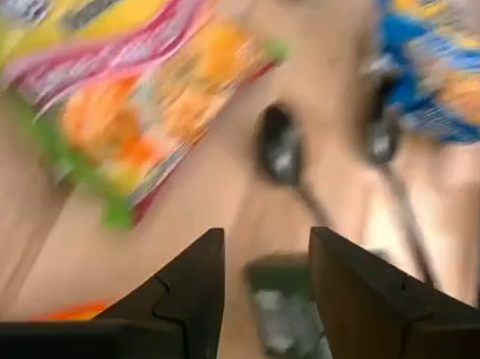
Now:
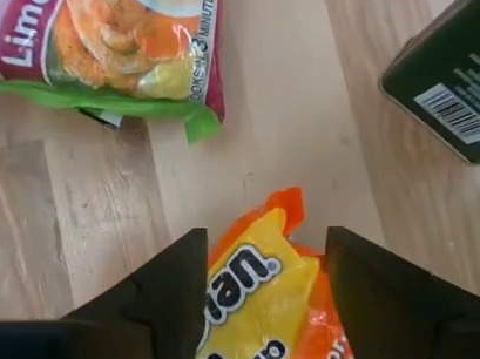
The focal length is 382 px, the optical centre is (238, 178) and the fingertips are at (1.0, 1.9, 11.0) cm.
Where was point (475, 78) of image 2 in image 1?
[297, 303]
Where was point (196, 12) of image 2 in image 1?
[168, 153]
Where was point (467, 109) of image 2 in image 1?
[283, 318]
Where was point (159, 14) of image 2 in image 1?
[146, 136]
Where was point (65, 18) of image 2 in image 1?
[86, 92]
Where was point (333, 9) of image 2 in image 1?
[245, 203]
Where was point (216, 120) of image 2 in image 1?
[129, 223]
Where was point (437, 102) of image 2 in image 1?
[270, 304]
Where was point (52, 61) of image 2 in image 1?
[55, 108]
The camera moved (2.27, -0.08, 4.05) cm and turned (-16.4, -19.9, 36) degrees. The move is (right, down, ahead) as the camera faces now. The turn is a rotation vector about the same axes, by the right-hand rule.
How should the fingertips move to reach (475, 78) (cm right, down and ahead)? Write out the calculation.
In image 1: (297, 303)
Lens distortion: small, but there's too little parallax to triangulate reliably
Estimated depth: about 12.2 cm
Right of the camera: about 7.7 cm
Down from the camera: about -3.3 cm
From the fingertips = (right, down, depth) - fingertips = (7.7, -3.3, 12.2) - (1.0, 1.9, 11.0) = (6.7, -5.2, 1.2) cm
Between the fingers? no
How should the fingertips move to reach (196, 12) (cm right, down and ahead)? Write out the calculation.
In image 1: (168, 153)
Lens distortion: small
With the camera's turn undone = (168, 153) rotated by (16.4, 19.9, -36) degrees = (258, 52)
Parallax in x = 258 - 196 = 62 px
Pixels from centre = 258 - 238 = 20 px
Depth = (focal length * move right - pixels from centre * move ahead) / parallax = (382 * 2.27 - 20 * 4.05) / 62 = (867.14 - 81) / 62 = 786.14 / 62 = 12.7 cm
Right of the camera = (x - centre x) * depth / focal length = (196 - 238) * 12.7 / 382 = -1.4 cm
Down from the camera = (y - centre y) * depth / focal length = (12 - 178) * 12.7 / 382 = -5.5 cm
From the fingertips = (right, down, depth) - fingertips = (-1.4, -5.5, 12.7) - (1.0, 1.9, 11.0) = (-2.4, -7.4, 1.7) cm
Between the fingers? no
